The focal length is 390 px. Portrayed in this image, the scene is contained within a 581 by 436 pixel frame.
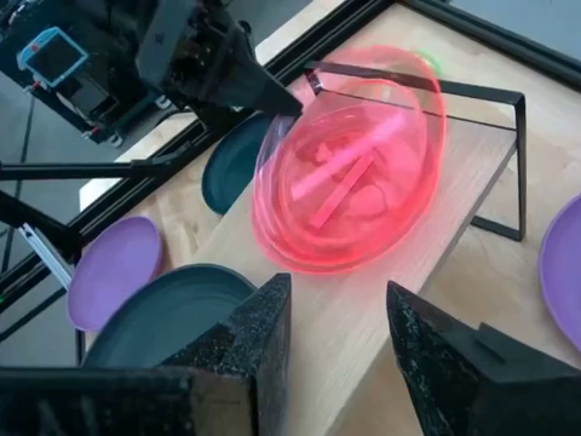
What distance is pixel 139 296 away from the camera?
331mm

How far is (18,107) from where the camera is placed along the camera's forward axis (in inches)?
151.09

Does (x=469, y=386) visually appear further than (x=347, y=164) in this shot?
No

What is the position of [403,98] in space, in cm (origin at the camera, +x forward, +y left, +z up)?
(32.1, -9.4, 9.8)

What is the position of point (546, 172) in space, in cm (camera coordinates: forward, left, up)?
(39.2, -26.1, 4.6)

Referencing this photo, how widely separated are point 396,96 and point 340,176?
82 millimetres

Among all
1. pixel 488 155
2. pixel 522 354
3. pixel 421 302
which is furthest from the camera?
pixel 488 155

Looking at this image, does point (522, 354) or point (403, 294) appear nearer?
point (522, 354)

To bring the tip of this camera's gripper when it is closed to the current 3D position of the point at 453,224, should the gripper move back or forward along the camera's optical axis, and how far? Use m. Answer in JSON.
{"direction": "forward", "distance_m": 0.149}

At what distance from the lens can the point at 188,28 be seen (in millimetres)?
237

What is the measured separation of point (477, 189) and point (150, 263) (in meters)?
0.494

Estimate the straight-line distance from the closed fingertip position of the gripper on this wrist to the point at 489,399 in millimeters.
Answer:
56

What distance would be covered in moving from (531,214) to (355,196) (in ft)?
0.658

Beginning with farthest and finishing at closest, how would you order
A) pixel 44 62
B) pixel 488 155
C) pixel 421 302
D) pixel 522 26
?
pixel 44 62
pixel 522 26
pixel 488 155
pixel 421 302

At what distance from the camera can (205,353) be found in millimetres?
63

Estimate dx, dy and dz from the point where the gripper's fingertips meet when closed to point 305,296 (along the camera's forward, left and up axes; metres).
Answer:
(0.176, 0.001, -0.038)

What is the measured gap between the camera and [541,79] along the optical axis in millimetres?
450

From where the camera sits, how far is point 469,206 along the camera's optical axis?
0.259 m

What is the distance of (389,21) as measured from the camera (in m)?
0.648

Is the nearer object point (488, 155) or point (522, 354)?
point (522, 354)

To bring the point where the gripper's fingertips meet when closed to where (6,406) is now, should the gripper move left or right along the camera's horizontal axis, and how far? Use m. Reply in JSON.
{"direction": "left", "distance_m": 0.039}

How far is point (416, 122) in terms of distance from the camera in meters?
0.307

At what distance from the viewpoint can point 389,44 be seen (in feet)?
2.023

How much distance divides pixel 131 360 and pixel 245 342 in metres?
0.295

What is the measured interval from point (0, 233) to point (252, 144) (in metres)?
3.321

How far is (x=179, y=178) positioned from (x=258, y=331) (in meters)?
0.673

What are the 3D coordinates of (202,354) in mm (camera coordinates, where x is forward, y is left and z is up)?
(63, 14, -22)
